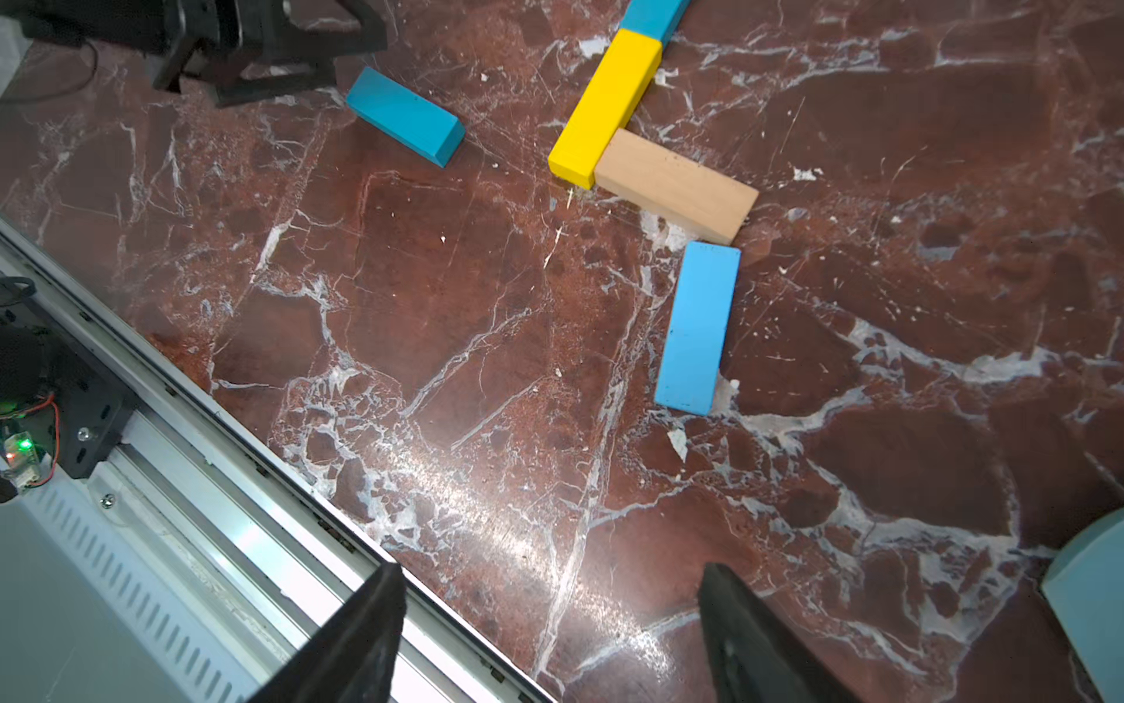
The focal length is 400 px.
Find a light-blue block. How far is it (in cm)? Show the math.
Position in the image: (423, 125)
Edge pixels: (393, 136), (417, 95)
Apparent size = √((417 - 393)² + (136 - 95)²) = 48 px
True size ≈ 3.2 cm
Depth = focal length · true size / apparent size = 400 · 3.2 / 48 = 26.7 cm
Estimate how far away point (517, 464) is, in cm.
23.9
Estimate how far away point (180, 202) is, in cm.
32.7
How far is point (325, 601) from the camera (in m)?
0.25
